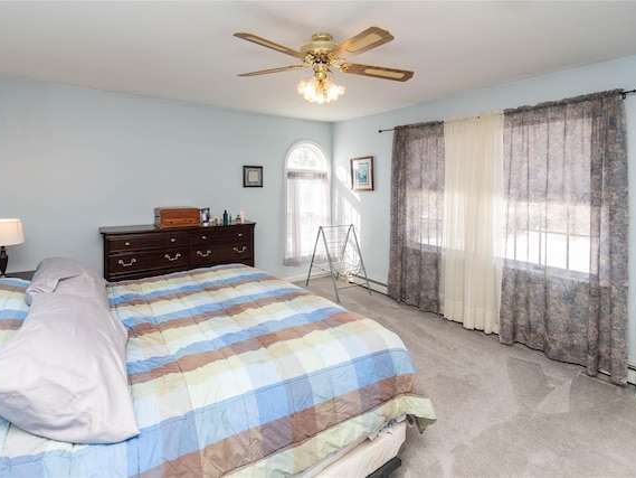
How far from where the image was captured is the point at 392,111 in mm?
4701

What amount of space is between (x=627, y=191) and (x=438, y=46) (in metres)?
1.77

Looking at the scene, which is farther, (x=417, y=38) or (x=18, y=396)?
(x=417, y=38)

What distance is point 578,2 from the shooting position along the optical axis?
1.94 m

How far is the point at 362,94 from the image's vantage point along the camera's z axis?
12.8ft

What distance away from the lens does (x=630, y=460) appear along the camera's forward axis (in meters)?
1.93

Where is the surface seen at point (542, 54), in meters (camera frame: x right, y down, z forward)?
(1.67, -1.37, 2.65)

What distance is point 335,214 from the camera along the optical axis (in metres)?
5.86

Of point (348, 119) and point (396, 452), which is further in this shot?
point (348, 119)

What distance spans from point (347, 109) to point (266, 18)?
261 centimetres

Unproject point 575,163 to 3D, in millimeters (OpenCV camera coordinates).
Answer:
(2096, -610, 2899)

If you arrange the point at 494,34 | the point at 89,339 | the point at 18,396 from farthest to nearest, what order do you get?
the point at 494,34
the point at 89,339
the point at 18,396

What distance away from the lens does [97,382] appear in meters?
1.22

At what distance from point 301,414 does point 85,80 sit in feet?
12.1

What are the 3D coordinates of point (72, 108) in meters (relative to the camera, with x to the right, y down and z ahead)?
(-2.52, -1.34, 3.82)

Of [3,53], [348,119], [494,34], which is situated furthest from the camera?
[348,119]

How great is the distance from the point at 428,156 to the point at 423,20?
2131 millimetres

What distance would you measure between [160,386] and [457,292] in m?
3.31

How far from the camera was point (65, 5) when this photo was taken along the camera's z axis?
207cm

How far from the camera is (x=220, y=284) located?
2.78 meters

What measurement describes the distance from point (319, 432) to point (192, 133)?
4.05m

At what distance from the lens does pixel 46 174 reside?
377 centimetres
